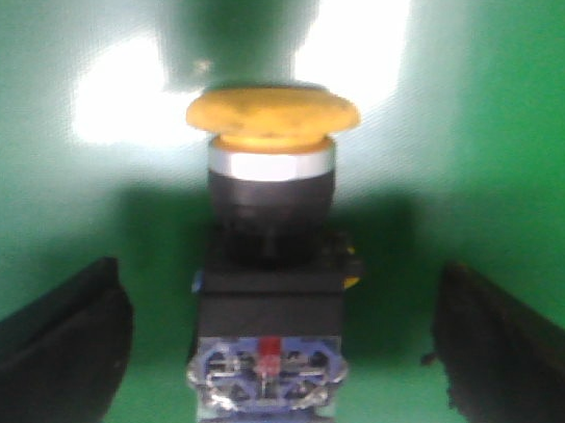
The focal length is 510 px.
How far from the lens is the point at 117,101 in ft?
0.403

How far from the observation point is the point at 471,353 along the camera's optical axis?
0.098 meters

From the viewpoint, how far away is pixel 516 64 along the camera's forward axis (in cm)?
12.3

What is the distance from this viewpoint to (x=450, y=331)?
0.107 metres

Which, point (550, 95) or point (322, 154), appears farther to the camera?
point (550, 95)

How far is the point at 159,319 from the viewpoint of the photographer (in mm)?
142

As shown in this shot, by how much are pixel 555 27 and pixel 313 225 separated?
77mm

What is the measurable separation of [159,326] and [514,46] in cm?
11.7

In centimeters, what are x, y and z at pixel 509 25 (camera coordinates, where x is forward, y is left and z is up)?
(12.0, -5.4, 4.4)

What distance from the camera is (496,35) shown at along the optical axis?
4.74 inches

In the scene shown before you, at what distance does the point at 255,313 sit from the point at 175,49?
6.4 cm

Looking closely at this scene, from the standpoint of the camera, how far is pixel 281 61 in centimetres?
12.0

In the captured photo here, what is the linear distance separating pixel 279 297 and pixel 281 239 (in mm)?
12

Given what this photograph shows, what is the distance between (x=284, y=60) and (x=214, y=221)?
0.045 meters

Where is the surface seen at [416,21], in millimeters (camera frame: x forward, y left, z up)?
(118, -32, 45)

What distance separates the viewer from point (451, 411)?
15.6cm

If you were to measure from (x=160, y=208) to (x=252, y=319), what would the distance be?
0.045 metres

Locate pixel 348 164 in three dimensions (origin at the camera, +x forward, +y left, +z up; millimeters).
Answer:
(130, -17, 12)

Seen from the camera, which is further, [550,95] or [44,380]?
[550,95]

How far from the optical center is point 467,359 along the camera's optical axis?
0.100m

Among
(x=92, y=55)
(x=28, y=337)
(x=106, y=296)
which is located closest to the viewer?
(x=28, y=337)

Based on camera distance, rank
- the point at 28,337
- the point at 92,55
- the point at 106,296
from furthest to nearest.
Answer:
1. the point at 92,55
2. the point at 106,296
3. the point at 28,337

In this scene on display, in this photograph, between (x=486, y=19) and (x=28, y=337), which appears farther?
(x=486, y=19)
